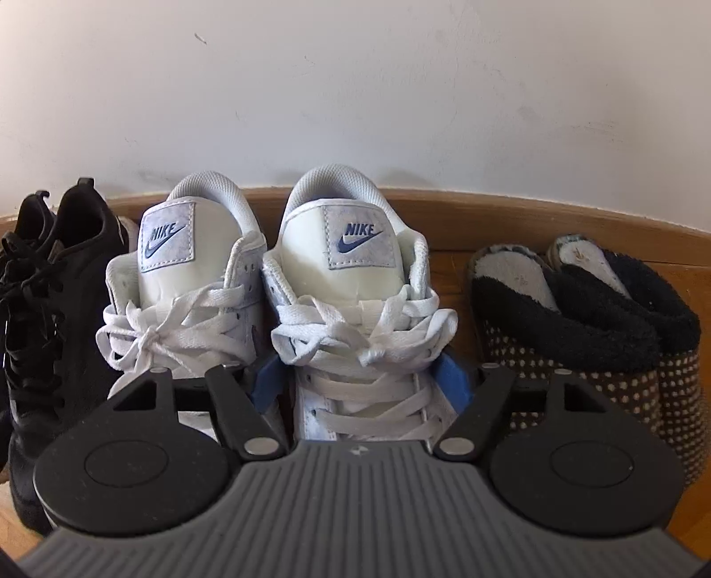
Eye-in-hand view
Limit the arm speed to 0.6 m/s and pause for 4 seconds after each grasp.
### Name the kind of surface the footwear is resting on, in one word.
Floor

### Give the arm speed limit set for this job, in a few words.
0.6 m/s

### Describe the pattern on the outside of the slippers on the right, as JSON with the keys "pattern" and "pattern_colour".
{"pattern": "small spots", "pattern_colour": "beige"}

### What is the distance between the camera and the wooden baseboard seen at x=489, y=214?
~224 mm

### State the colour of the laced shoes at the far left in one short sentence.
The laced shoes at the far left are black.

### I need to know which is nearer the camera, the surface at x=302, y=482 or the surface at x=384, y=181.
the surface at x=302, y=482

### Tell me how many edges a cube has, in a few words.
Twelve edges

